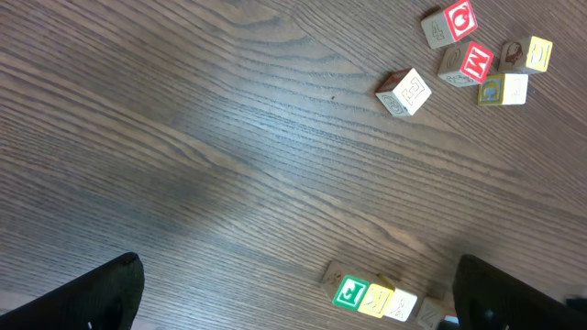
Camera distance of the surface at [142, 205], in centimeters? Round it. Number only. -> 24
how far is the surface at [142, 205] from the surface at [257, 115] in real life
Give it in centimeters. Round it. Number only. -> 12
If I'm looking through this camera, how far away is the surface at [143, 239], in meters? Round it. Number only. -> 0.24
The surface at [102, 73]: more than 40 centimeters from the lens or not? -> nope
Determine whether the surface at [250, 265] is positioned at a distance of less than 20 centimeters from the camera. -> nope
